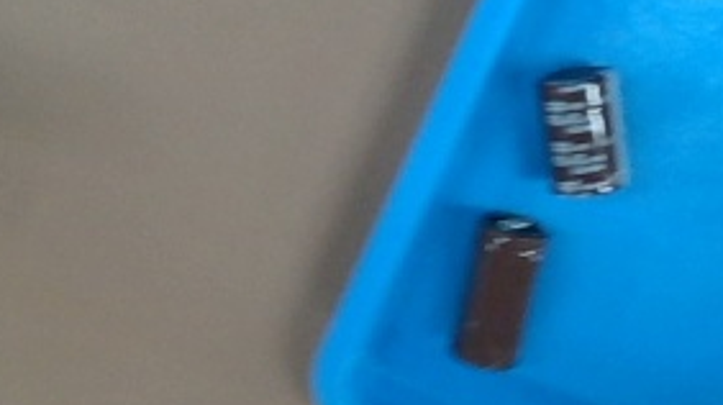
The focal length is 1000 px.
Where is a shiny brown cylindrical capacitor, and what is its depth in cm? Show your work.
Pixel: (583, 93)
Edges: (577, 70), (590, 193)
Span in pixels = sqrt((590 - 577)**2 + (193 - 70)**2) = 124 px
Actual span ~ 4.7 cm
Depth = focal length * actual span / span in pixels = 1000 * 4.7 / 124 = 37.9 cm
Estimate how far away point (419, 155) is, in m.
0.39
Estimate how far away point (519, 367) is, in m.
0.44
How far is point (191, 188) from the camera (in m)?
0.43
